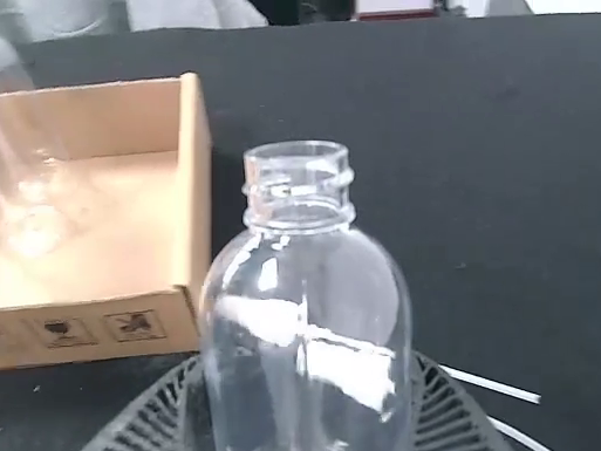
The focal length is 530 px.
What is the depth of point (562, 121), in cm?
31.0
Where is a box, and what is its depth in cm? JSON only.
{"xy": [135, 135], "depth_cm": 31.4}
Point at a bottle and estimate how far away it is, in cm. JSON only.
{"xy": [304, 316], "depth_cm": 12.2}
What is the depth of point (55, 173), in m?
0.312
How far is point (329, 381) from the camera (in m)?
0.126
